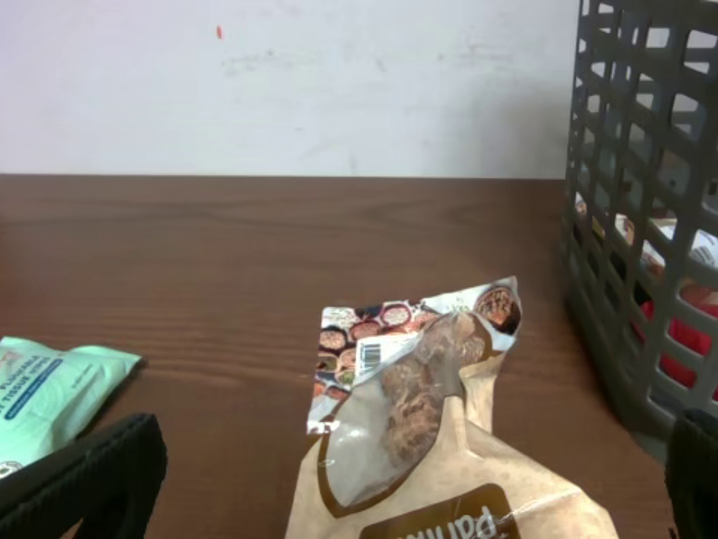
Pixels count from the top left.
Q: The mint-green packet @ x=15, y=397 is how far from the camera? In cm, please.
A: 27.7
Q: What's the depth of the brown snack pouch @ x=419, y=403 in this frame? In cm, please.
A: 25.5
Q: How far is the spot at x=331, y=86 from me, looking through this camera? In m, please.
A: 0.559
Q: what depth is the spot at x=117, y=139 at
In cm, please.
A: 61.8
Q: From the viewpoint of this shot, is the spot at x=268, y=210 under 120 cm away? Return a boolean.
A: True
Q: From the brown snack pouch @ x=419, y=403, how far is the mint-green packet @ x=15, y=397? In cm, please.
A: 22.1
